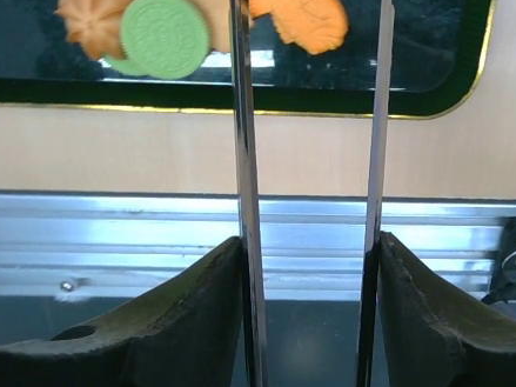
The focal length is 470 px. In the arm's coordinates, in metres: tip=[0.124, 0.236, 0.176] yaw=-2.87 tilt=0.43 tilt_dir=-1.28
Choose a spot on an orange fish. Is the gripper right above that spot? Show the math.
Orange fish: pixel (308, 13)
Where the gripper would land: (321, 115)
Error right in the picture ≈ -0.005 m
Error up in the picture ≈ 0.061 m
Picture right, in the arm's axes = (cos(yaw), sin(yaw)) = (cos(-2.87), sin(-2.87)) = (-0.963, -0.268)
Picture up, in the arm's axes = (-sin(yaw), cos(yaw)) = (0.268, -0.963)
Move = error right × picture right + error up × picture up = -0.005 × (-0.963, -0.268) + 0.061 × (0.268, -0.963) = (0.021, -0.057) m
New position = tip + move = (0.124, 0.236) + (0.021, -0.057) = (0.145, 0.179) m
Distance to move = √(0.021² + (-0.057)²) = 0.061 m
Lined up (within 0.02 m)? 0.061 ≥ 0.02, so no
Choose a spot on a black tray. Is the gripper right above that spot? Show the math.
Black tray: pixel (11, 54)
Where the gripper would land: (321, 115)
Error right in the picture ≈ -0.174 m
Error up in the picture ≈ 0.040 m
Picture right, in the arm's axes = (cos(yaw), sin(yaw)) = (cos(-2.87), sin(-2.87)) = (-0.963, -0.268)
Picture up, in the arm's axes = (-sin(yaw), cos(yaw)) = (0.268, -0.963)
Move = error right × picture right + error up × picture up = -0.174 × (-0.963, -0.268) + 0.040 × (0.268, -0.963) = (0.178, 0.008) m
New position = tip + move = (0.124, 0.236) + (0.178, 0.008) = (0.302, 0.244) m
Distance to move = √(0.178² + 0.008²) = 0.178 m
Lined up (within 0.02 m)? 0.178 ≥ 0.02, so no
